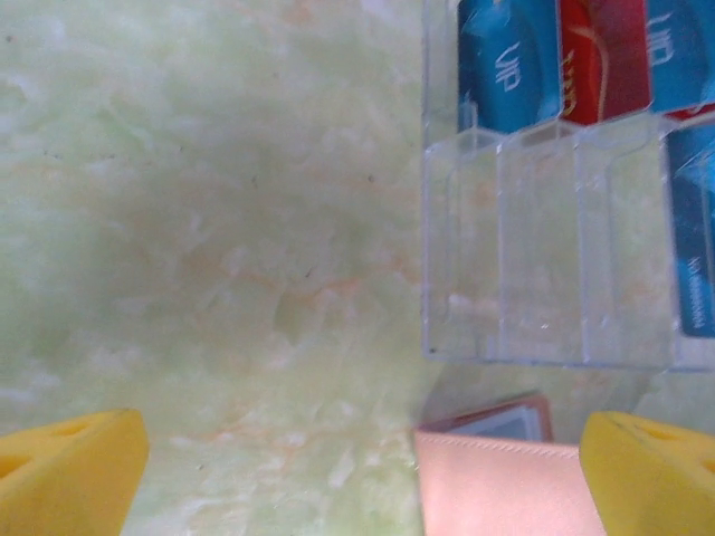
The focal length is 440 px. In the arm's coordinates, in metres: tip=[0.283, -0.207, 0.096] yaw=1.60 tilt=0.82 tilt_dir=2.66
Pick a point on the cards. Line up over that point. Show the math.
Cards: pixel (508, 61)
Going straight down, the gripper lands at: (263, 379)
Gap right in the picture ≈ 0.099 m
Gap up in the picture ≈ 0.145 m
Picture right, in the arm's axes = (cos(yaw), sin(yaw)) = (cos(1.60), sin(1.60)) = (-0.029, 1.000)
Picture up, in the arm's axes = (-sin(yaw), cos(yaw)) = (-1.000, -0.029)
Move = gap right × picture right + gap up × picture up = 0.099 × (-0.029, 1.000) + 0.145 × (-1.000, -0.029) = (-0.148, 0.095) m
Goal = tip + move = (0.283, -0.207) + (-0.148, 0.095) = (0.135, -0.112) m
Length of the move = √((-0.148)² + 0.095²) = 0.176 m
Lined up before moving (within 0.02 m)? 0.176 ≥ 0.02, so no
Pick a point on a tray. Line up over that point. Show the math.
Tray: pixel (536, 279)
Going straight down, the gripper lands at: (263, 379)
Gap right in the picture ≈ 0.147 m
Gap up in the picture ≈ 0.050 m
Picture right, in the arm's axes = (cos(yaw), sin(yaw)) = (cos(1.60), sin(1.60)) = (-0.029, 1.000)
Picture up, in the arm's axes = (-sin(yaw), cos(yaw)) = (-1.000, -0.029)
Move = gap right × picture right + gap up × picture up = 0.147 × (-0.029, 1.000) + 0.050 × (-1.000, -0.029) = (-0.054, 0.146) m
Goal = tip + move = (0.283, -0.207) + (-0.054, 0.146) = (0.229, -0.061) m
Length of the move = √((-0.054)² + 0.146²) = 0.156 m
Lined up before moving (within 0.02 m)? 0.156 ≥ 0.02, so no
